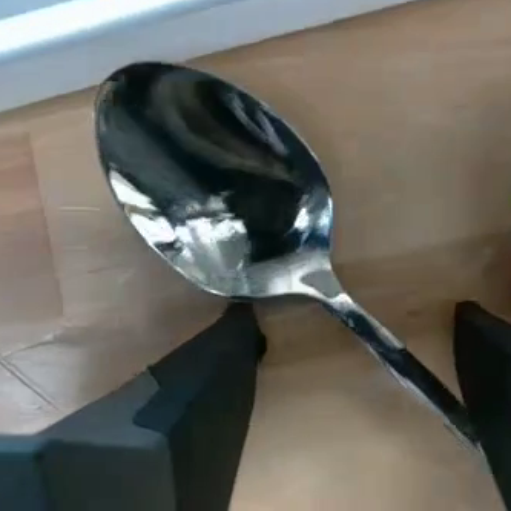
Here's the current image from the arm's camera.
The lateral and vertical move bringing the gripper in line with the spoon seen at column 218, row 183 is 27 millimetres to the left and 33 millimetres up.
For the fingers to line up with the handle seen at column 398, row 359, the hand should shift 6 millimetres to the right.
